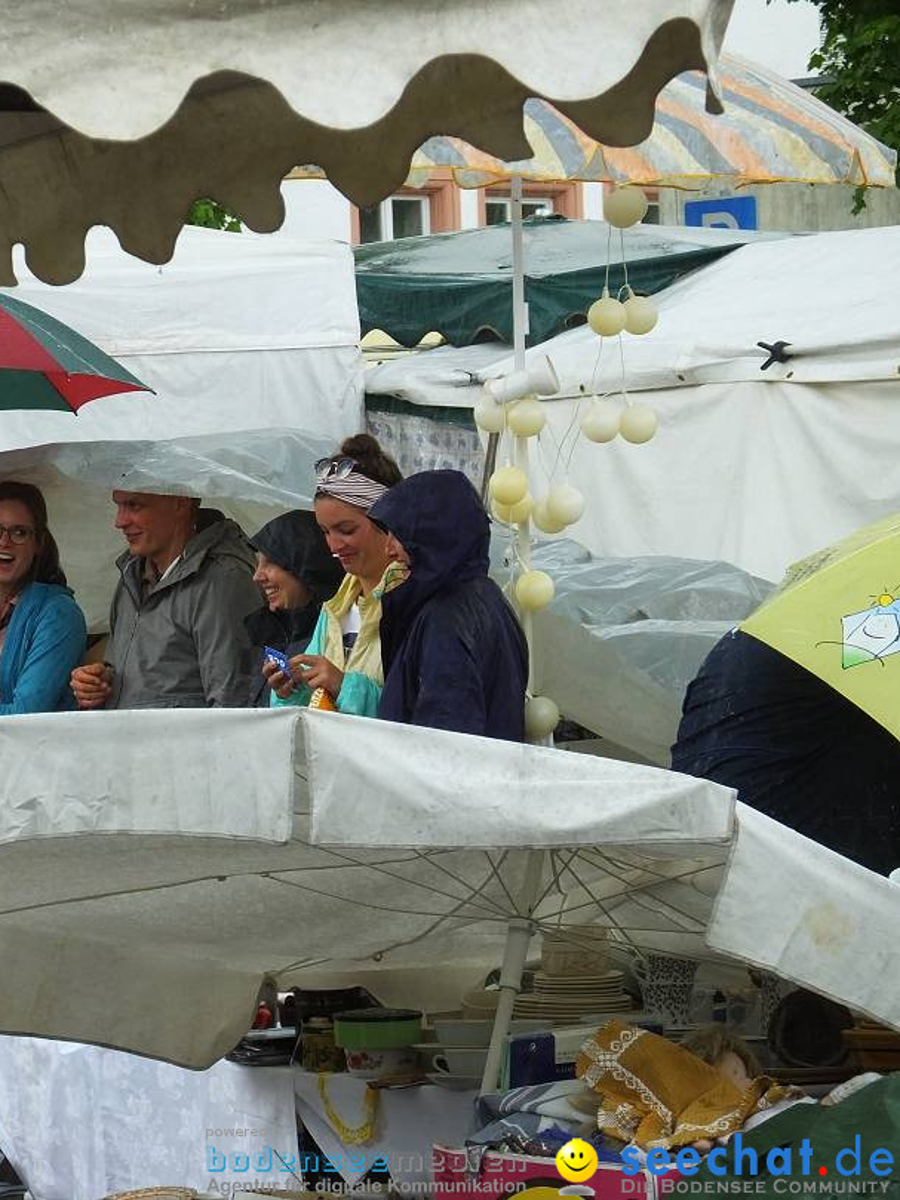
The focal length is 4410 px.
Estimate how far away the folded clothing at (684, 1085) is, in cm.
680.1
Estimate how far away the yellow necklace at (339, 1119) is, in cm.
835.2
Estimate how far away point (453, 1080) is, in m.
8.211
